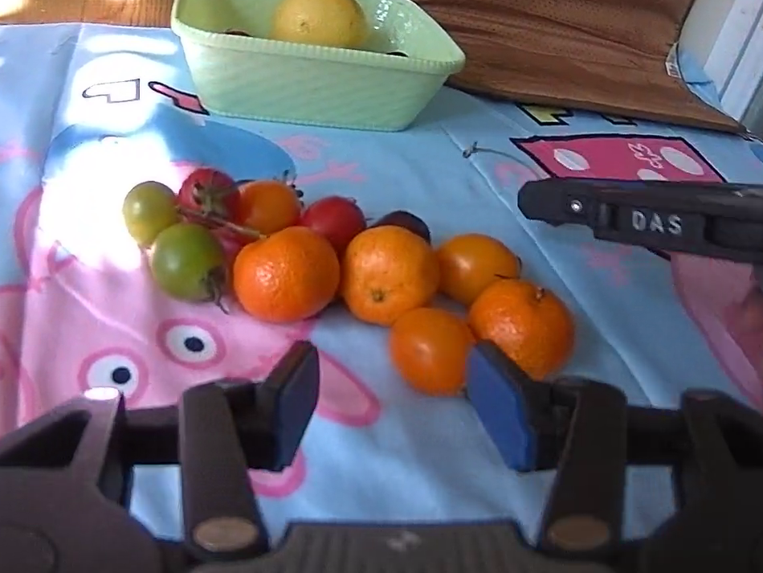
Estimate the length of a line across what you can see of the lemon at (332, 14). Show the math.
True span ≈ 5.9 cm
Opposite edges: (277, 7), (365, 19)
Apparent span = √((365 − 277)² + (19 − 7)²) = 89 px
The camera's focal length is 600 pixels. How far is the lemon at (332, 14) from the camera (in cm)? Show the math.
Distance = focal length × true span ÷ apparent span = 600 × 5.9 ÷ 89 = 39.8 cm
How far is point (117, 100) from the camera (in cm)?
30.6
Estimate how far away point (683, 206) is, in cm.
18.7
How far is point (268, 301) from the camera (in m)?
0.200
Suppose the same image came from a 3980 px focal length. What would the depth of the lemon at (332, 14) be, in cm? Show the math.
Distance = focal length × true span ÷ apparent span = 3980 × 5.9 ÷ 89 = 263.8 cm
